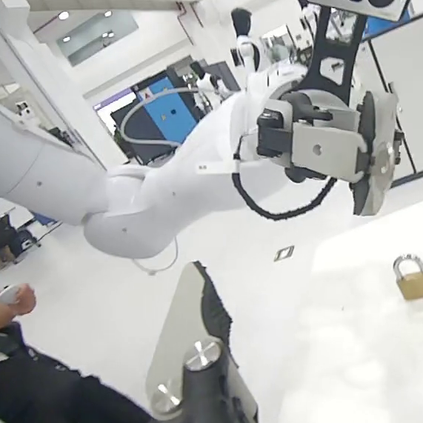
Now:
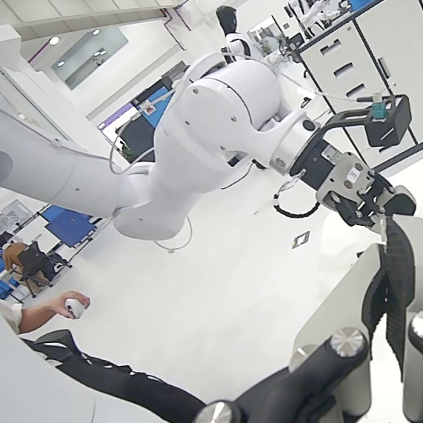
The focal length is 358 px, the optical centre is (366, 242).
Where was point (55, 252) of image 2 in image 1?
[26, 228]
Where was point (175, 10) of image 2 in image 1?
[190, 5]
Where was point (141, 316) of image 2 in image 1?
[105, 311]
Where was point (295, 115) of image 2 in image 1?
moved
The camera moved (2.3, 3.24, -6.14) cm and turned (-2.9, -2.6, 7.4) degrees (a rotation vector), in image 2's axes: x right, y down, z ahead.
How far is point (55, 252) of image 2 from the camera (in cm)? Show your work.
Same point in image 1: (26, 228)
Lens distortion: too large to triangulate
Estimated depth ≈ 472.0 cm
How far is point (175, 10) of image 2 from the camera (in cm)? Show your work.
Same point in image 1: (190, 5)
Lens distortion: too large to triangulate
Estimated depth ≈ 590.6 cm
